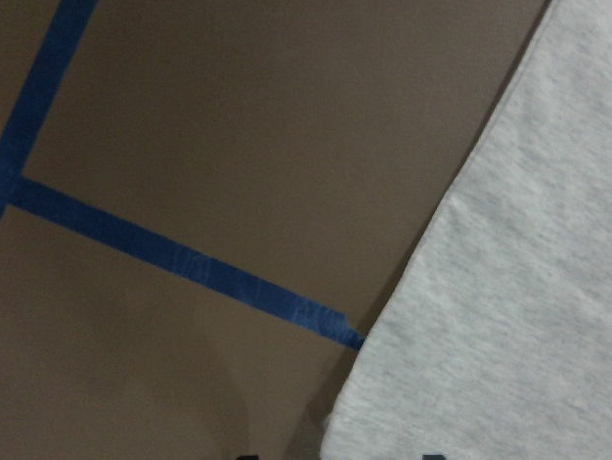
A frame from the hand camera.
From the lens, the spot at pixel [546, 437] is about 167 mm away.
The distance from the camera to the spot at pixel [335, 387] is 159 mm.
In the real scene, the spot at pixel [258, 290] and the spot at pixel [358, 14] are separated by 98 mm, point to point.
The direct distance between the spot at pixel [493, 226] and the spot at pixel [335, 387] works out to 79 mm.
